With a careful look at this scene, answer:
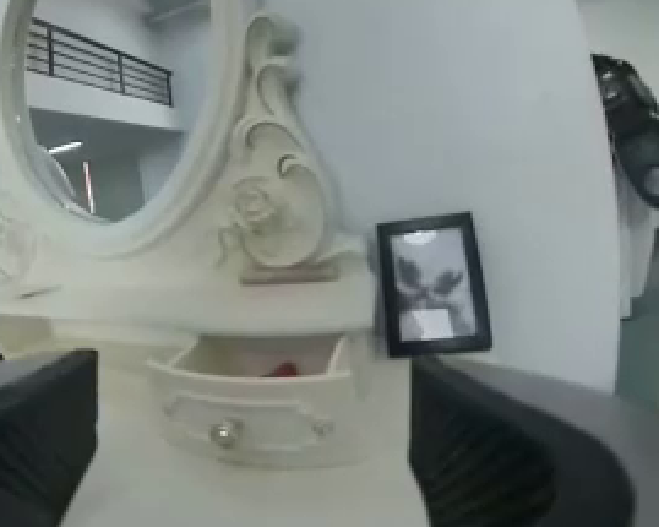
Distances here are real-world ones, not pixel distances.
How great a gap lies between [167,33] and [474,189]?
0.468 metres

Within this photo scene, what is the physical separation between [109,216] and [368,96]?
0.417m

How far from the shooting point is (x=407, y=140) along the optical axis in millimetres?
421

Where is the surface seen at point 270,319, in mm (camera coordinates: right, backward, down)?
(-50, -328, 50)

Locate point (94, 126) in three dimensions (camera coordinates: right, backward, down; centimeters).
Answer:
(-37.8, -48.8, -20.9)

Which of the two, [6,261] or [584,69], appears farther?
[6,261]

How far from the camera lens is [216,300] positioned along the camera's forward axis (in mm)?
398

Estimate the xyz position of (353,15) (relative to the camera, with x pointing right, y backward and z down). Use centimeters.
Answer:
(4.2, -39.0, -29.7)

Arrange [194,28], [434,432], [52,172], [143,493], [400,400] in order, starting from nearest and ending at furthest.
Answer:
[434,432], [143,493], [400,400], [194,28], [52,172]

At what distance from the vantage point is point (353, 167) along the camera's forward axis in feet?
1.436

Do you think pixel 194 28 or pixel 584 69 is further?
pixel 194 28

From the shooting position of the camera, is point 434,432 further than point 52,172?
No

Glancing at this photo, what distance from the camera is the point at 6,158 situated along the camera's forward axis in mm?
465

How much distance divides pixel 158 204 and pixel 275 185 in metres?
0.159

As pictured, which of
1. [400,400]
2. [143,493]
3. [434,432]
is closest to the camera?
[434,432]

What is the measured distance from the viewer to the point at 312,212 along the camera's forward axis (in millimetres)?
416

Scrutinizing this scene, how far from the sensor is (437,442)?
0.267 ft

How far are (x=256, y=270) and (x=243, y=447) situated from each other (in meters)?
0.219

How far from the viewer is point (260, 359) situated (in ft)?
1.216

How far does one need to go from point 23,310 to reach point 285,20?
52.4cm

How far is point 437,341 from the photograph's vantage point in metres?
0.412

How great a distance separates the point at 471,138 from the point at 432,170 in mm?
58

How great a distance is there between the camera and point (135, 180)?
484 millimetres
